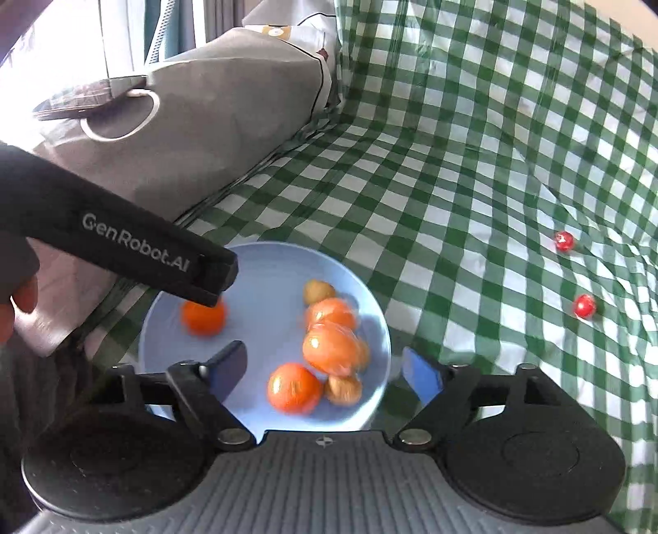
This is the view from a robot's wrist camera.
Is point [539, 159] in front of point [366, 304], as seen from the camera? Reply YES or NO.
NO
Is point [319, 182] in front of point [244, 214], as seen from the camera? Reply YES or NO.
NO
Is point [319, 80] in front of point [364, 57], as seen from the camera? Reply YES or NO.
YES
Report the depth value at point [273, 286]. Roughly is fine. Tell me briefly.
Roughly 28 centimeters.
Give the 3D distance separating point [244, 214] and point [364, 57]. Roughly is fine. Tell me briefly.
That's roughly 41 centimeters.
